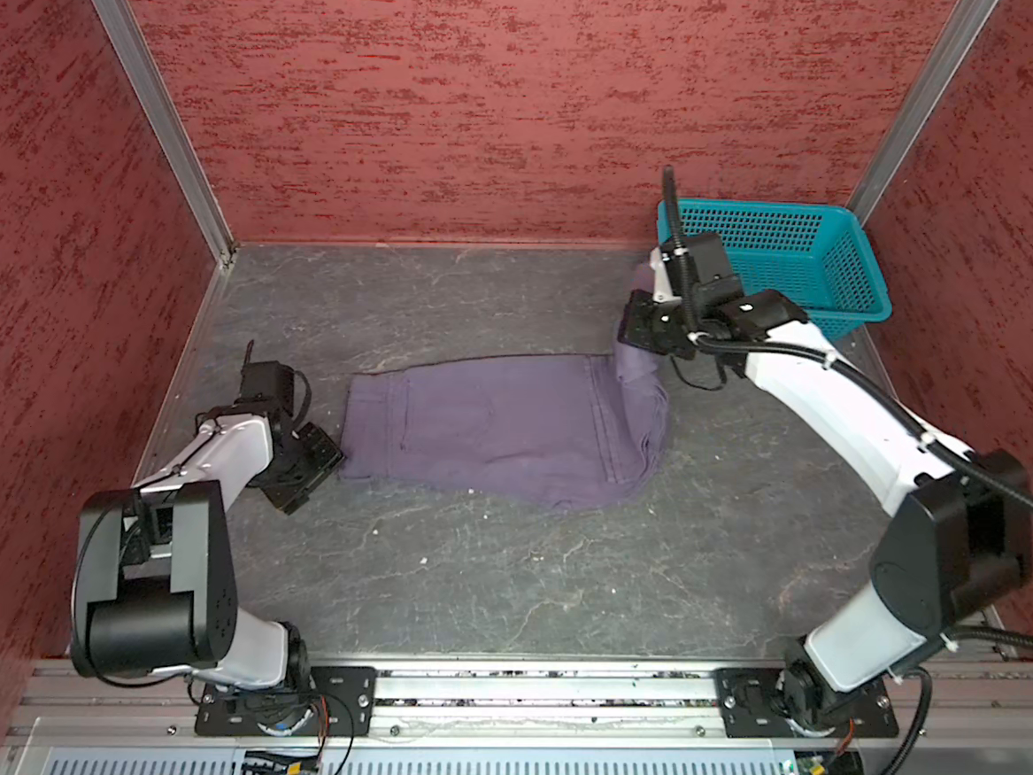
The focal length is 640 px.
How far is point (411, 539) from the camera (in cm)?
88.4
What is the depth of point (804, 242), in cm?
120.7
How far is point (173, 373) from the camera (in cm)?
110.8
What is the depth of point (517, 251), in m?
1.25
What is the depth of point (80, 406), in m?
0.85
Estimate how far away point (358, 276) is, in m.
1.19
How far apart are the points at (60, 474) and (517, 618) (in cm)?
61.3
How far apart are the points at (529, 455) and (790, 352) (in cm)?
46.5
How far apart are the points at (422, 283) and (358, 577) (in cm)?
52.5
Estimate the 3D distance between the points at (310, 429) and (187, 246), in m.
0.50
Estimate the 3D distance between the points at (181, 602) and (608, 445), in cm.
64.3
